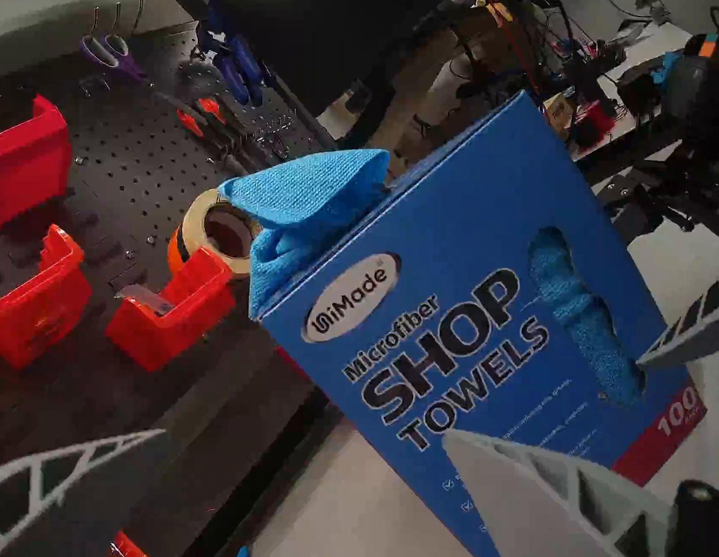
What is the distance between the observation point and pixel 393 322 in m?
0.214

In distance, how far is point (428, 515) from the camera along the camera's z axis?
34.7 cm

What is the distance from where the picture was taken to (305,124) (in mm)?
851

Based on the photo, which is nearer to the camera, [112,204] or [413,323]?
[413,323]

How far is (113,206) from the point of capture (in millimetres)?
532

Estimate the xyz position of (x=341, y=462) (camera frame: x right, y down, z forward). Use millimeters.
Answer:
(-18, 239, 517)

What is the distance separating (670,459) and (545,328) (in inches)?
5.37

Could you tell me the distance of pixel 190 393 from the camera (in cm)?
50.2

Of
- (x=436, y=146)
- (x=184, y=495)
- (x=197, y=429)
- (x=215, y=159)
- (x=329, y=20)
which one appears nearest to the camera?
(x=184, y=495)

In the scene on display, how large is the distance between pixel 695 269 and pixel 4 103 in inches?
33.52

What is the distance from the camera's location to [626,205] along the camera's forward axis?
279 millimetres

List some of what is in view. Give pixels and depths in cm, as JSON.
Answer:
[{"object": "carton", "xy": [467, 325], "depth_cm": 22.1}]

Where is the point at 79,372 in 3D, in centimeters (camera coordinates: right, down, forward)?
(-32.5, 10.5, 42.5)

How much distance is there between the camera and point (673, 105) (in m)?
0.204

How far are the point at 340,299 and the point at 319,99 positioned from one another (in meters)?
0.534

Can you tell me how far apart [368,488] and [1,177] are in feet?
1.679

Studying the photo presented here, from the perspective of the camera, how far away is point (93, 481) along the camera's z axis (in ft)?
0.225

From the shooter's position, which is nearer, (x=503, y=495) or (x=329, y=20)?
(x=503, y=495)
